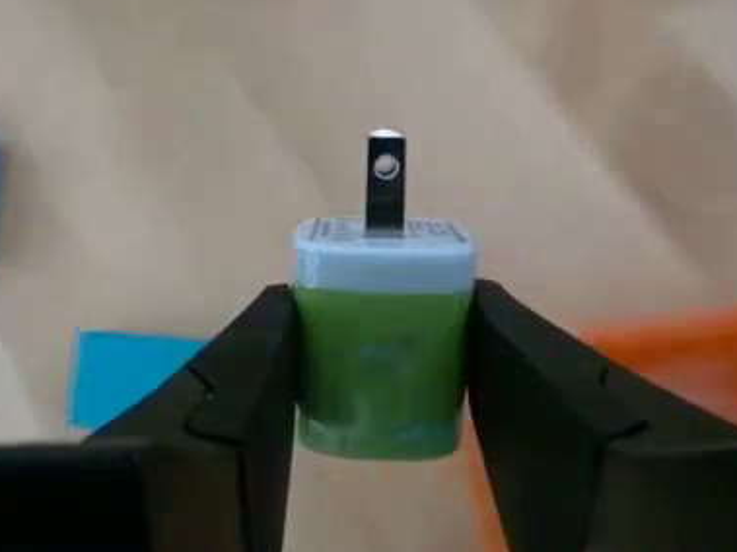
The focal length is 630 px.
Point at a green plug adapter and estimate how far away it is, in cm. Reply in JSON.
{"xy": [387, 265], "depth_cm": 9.0}
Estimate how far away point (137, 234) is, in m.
0.256
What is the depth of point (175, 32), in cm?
26.8
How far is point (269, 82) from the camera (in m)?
0.255
